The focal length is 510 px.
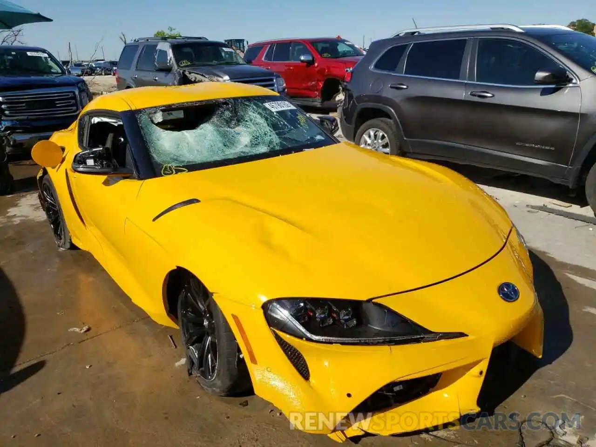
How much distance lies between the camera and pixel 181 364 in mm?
2986

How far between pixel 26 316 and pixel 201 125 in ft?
6.19

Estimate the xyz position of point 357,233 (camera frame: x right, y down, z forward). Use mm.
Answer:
(285, 50, 2408)

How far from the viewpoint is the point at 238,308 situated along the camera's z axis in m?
2.16

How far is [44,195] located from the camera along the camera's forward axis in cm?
482

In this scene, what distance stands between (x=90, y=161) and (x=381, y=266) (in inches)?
80.3

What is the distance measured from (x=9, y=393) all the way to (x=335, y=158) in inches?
94.8

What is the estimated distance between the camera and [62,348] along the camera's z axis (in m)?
3.24

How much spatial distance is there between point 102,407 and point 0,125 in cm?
732

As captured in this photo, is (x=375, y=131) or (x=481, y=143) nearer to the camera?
(x=481, y=143)

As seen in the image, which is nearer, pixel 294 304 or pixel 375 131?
pixel 294 304

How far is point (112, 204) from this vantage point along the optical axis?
3197 mm

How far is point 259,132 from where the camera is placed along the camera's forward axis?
3.60 metres

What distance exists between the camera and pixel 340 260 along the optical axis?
7.28 feet

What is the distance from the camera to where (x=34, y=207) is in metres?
6.30

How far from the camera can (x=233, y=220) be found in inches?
98.8

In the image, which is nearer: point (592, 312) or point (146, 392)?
point (146, 392)

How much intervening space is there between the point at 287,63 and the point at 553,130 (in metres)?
9.45

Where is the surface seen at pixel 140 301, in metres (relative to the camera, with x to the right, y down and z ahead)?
(-0.96, 0.48, 3.07)

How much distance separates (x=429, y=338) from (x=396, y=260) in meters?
0.39

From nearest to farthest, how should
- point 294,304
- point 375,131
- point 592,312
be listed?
point 294,304, point 592,312, point 375,131

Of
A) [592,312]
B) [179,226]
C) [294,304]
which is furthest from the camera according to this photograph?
[592,312]

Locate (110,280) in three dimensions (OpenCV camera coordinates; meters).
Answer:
(-1.56, 0.47, 4.18)
